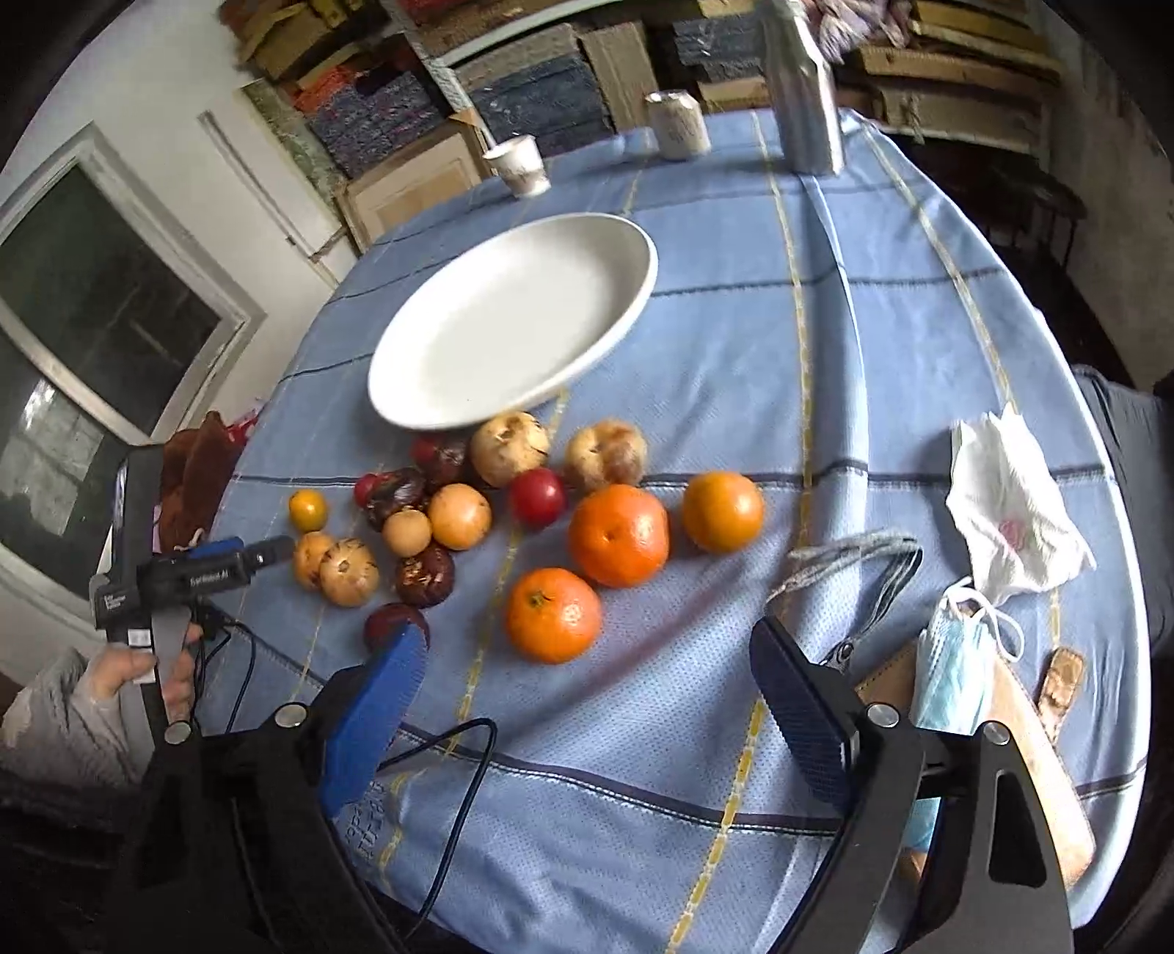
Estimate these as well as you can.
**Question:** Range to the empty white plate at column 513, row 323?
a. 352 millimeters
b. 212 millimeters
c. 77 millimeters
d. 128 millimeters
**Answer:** a.

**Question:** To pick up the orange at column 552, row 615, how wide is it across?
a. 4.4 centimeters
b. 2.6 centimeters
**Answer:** a.

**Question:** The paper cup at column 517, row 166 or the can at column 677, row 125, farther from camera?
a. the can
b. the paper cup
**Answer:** b.

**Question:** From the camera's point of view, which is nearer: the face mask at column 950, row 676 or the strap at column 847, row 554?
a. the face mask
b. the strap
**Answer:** a.

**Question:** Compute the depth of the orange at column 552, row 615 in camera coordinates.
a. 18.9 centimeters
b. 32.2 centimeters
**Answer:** a.

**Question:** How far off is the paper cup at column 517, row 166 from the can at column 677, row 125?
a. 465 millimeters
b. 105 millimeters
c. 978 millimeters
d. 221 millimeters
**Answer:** d.

